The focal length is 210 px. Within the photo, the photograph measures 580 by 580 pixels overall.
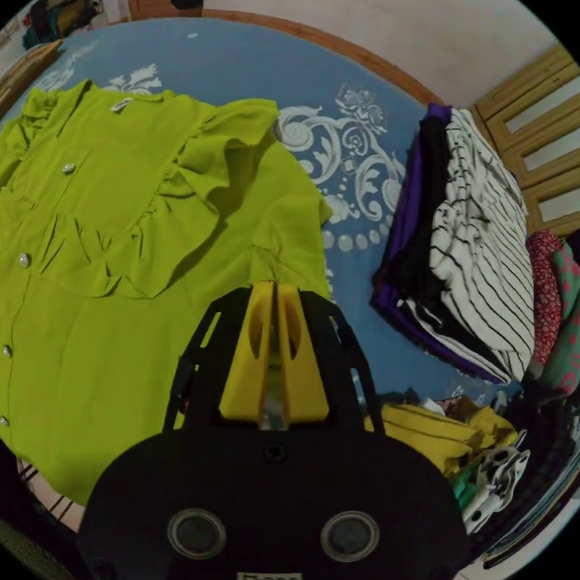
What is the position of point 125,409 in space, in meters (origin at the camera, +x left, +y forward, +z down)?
(0.205, 0.190, 0.151)

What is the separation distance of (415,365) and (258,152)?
40.1 cm

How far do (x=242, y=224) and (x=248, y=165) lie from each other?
80 millimetres

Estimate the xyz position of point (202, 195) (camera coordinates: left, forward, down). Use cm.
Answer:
(9.2, 19.9, -10.0)

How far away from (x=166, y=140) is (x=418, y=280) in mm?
372

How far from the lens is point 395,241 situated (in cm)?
27.2

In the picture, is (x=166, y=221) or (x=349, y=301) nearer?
(x=166, y=221)

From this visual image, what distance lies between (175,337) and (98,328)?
10.9 cm

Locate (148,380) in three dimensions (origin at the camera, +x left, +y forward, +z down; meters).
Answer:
(0.167, 0.202, 0.108)

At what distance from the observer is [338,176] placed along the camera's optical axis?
0.984ft

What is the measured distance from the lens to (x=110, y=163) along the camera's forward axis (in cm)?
21.0

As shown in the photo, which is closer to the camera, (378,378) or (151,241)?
(151,241)

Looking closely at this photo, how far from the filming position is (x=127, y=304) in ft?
0.670

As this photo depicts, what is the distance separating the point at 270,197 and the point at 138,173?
0.624 feet

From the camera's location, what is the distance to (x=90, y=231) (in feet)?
0.645

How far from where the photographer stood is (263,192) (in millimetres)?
257

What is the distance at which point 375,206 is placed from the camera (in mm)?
312

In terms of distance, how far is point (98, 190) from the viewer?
7.98 inches

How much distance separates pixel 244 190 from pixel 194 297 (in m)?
0.148

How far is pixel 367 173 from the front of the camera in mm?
316

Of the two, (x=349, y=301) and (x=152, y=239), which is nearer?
(x=152, y=239)
